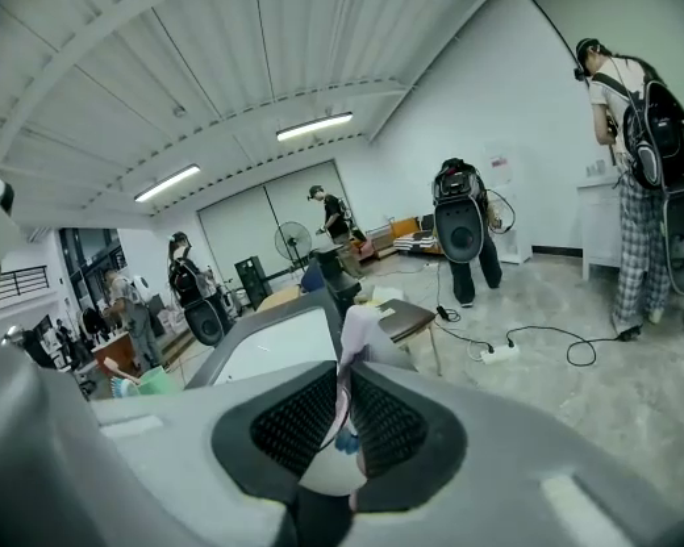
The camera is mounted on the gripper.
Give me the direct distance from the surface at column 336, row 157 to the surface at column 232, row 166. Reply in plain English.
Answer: The surface at column 336, row 157 and the surface at column 232, row 166 sit about 221 cm from each other.
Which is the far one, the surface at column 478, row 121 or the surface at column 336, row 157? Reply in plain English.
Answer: In terms of distance to the camera, between the surface at column 478, row 121 and the surface at column 336, row 157 the larger belongs to the surface at column 336, row 157.
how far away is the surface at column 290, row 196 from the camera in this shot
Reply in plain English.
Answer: From the viewpoint of this photo, the surface at column 290, row 196 is 410 cm away.
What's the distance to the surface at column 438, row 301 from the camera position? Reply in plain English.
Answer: The distance from the camera to the surface at column 438, row 301 is 179 cm.
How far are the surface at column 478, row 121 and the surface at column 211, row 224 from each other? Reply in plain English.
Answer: The direct distance between the surface at column 478, row 121 and the surface at column 211, row 224 works out to 511 cm.
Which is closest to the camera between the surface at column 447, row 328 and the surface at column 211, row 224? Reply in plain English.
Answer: Between the surface at column 211, row 224 and the surface at column 447, row 328, the nearer to the camera turns out to be the surface at column 447, row 328.
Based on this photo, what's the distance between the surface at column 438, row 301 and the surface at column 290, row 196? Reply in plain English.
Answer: The surface at column 438, row 301 and the surface at column 290, row 196 are 366 cm apart.
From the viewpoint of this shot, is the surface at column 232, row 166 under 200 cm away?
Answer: no
